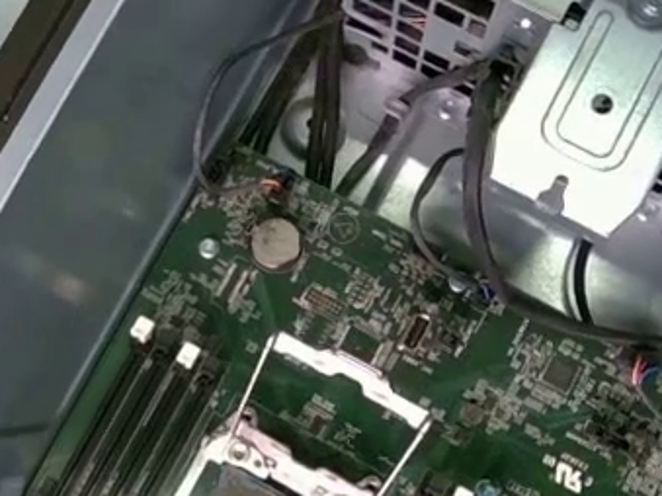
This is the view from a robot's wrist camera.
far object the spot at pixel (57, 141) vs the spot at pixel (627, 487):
The spot at pixel (627, 487).
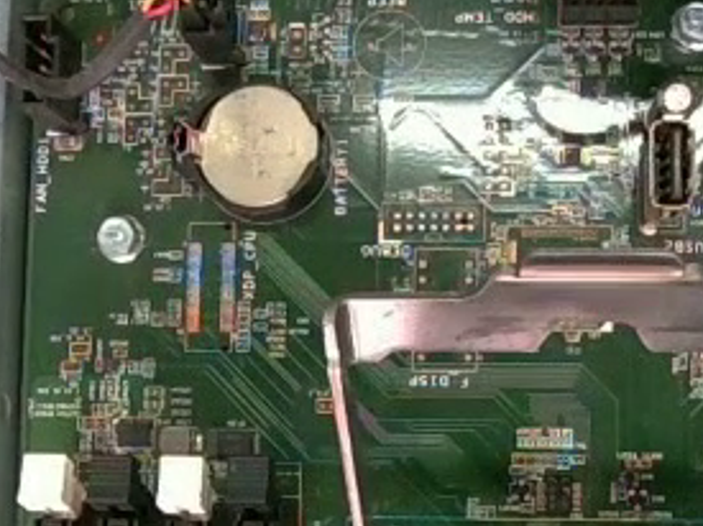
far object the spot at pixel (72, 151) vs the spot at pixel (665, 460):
The spot at pixel (72, 151).
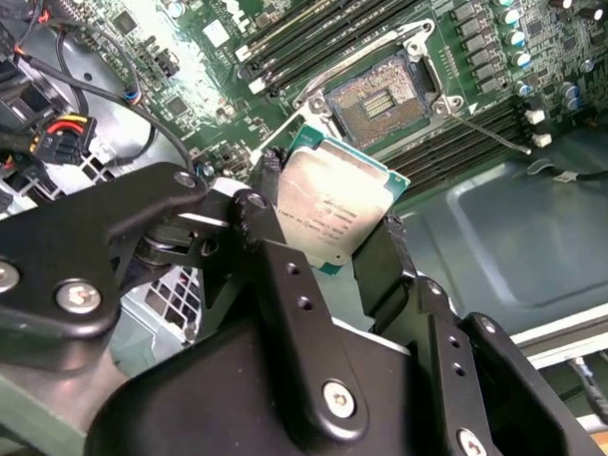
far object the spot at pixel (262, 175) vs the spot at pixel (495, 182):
The spot at pixel (495, 182).
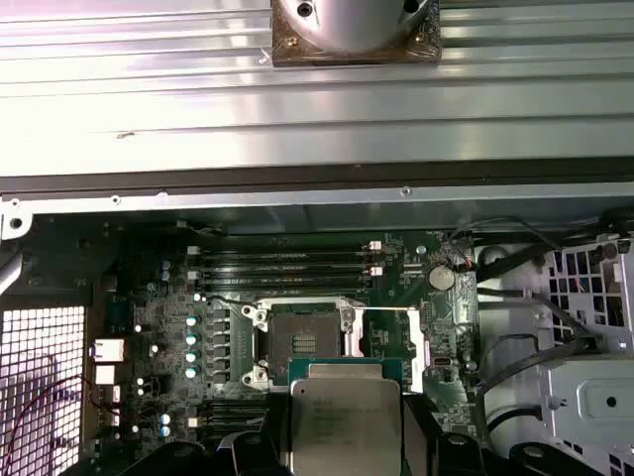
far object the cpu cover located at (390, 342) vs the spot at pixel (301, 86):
The spot at pixel (301, 86).
